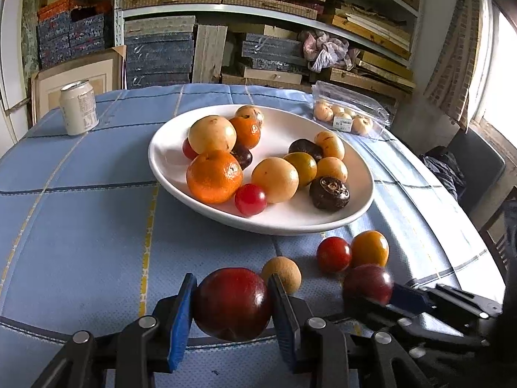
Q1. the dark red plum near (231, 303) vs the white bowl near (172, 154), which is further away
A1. the white bowl

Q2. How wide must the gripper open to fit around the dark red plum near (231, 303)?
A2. ~3.6 cm

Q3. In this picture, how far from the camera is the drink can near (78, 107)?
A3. ~26.9 cm

